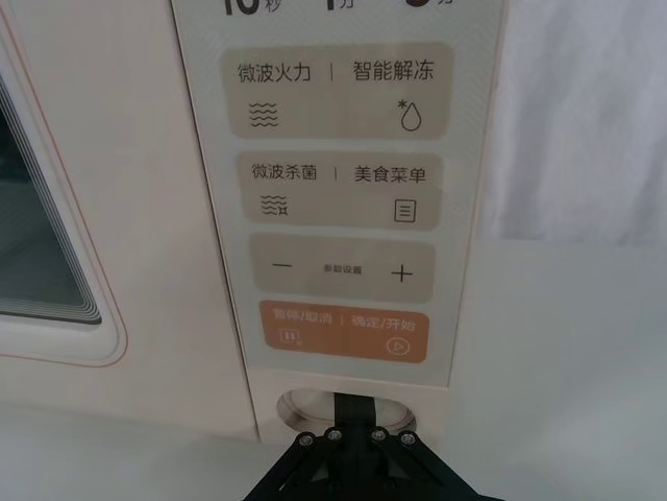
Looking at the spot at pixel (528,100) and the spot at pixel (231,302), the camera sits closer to the spot at pixel (231,302).
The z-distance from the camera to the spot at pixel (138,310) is 6.2 inches.
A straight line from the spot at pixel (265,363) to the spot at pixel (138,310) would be 2.1 inches long.
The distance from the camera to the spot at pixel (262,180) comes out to 4.7 inches.
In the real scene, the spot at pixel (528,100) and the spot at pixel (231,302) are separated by 14.1 inches, point to point.
